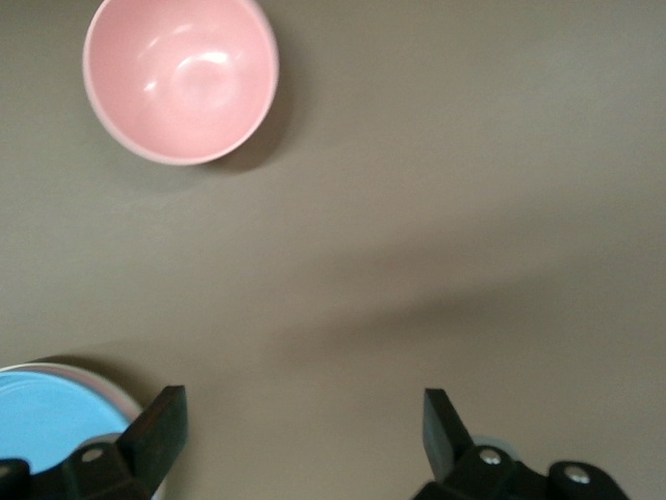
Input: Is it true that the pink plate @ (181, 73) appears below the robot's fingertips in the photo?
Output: no
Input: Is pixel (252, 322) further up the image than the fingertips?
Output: yes
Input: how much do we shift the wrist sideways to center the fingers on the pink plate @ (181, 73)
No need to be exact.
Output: left 4in
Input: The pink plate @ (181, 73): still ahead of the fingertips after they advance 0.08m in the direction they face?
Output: yes
